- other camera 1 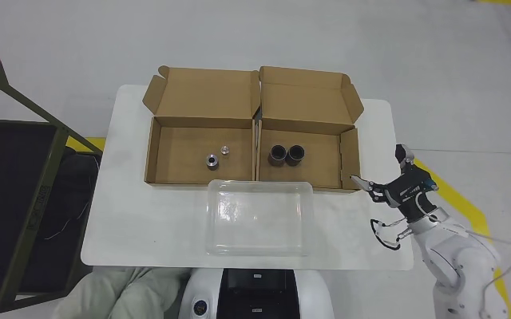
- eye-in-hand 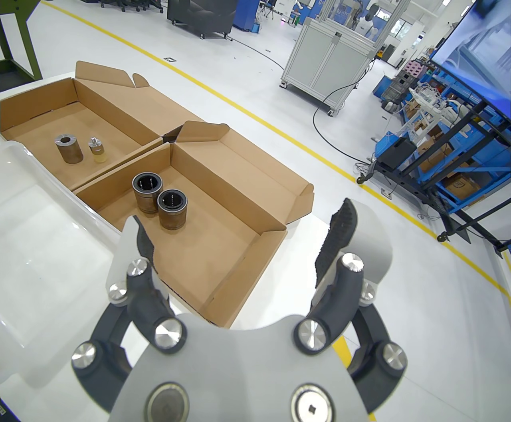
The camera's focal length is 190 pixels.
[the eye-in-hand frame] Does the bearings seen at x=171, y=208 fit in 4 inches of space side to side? yes
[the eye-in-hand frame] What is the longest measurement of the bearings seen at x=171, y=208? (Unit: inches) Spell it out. three inches
